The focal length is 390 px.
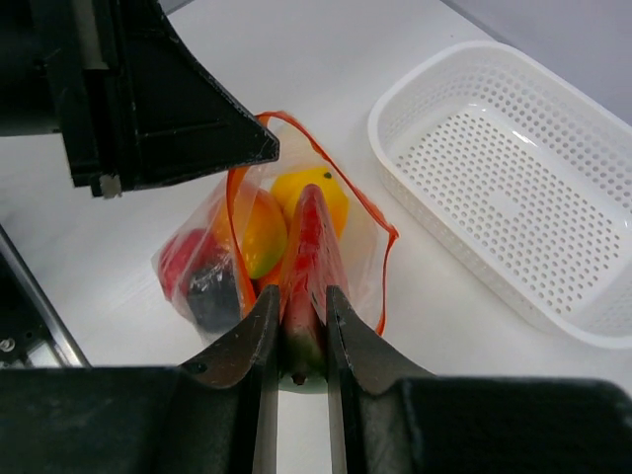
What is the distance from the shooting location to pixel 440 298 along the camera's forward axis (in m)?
0.436

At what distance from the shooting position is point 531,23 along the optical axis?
53.3cm

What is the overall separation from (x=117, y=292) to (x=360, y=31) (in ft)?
1.648

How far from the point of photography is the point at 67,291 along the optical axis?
0.440m

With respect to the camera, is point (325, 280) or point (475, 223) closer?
point (325, 280)

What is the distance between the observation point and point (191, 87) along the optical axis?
0.170 metres

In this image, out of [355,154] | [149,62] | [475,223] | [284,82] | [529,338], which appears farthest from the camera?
[284,82]

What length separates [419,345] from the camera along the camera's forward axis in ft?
1.370

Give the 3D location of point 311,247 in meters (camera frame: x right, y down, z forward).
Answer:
(-0.002, 0.003, 0.177)

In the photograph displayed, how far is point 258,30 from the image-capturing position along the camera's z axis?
0.586 metres

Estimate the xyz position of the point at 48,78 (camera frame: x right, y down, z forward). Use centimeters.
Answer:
(-8.6, -5.2, 12.4)

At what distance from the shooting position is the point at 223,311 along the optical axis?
0.282 m

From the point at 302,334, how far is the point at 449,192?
405 millimetres

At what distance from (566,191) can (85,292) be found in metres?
0.594

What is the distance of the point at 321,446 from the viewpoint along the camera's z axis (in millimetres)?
384

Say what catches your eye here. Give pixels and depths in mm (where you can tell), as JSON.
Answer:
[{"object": "yellow lemon", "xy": [331, 193]}, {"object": "orange-yellow mango", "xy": [262, 231], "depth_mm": 311}, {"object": "bag", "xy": [365, 252], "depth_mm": 456}, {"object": "red watermelon slice", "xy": [308, 247], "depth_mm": 176}, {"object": "red fruit", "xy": [179, 262]}]

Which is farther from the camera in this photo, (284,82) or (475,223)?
(284,82)

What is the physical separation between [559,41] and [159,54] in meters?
0.571
